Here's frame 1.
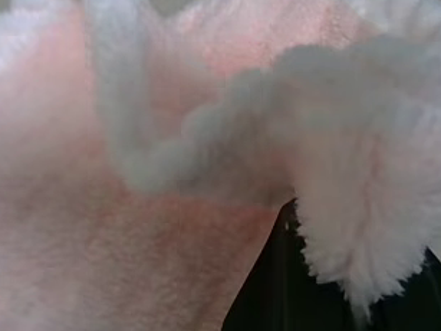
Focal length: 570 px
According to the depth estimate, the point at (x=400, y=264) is 0.062 m from the camera.
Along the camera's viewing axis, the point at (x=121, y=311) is 0.093 m out.
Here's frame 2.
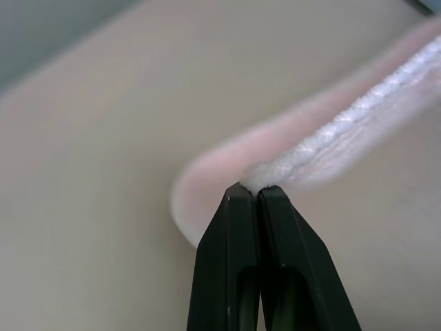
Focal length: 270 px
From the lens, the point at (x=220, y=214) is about 0.072 m away.
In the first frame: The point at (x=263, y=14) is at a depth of 0.104 m.
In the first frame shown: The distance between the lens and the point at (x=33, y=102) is 0.119 m.
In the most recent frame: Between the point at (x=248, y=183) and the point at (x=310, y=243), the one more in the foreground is the point at (x=310, y=243).
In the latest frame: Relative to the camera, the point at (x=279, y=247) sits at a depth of 0.062 m.
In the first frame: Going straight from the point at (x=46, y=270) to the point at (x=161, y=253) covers 0.020 m.
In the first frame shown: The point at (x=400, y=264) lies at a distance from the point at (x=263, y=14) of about 0.058 m.
